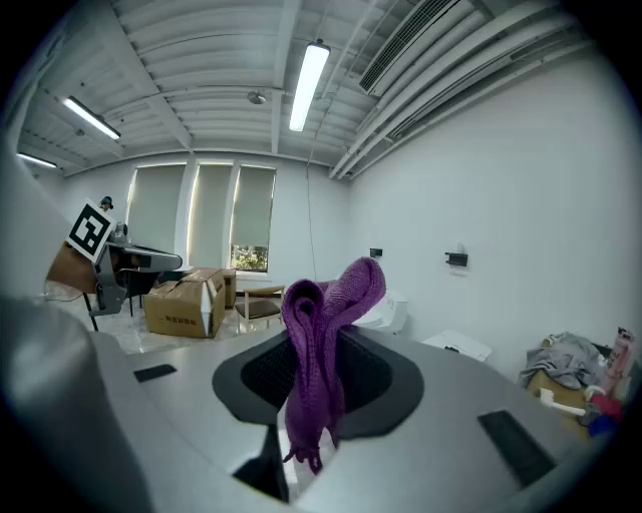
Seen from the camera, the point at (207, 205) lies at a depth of 93.5in.
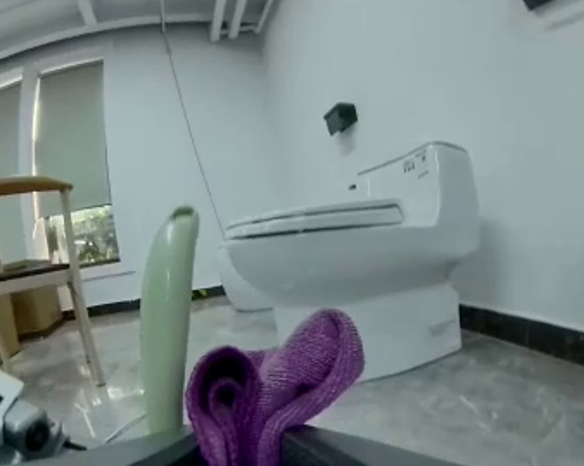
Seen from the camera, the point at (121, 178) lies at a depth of 78.8in.
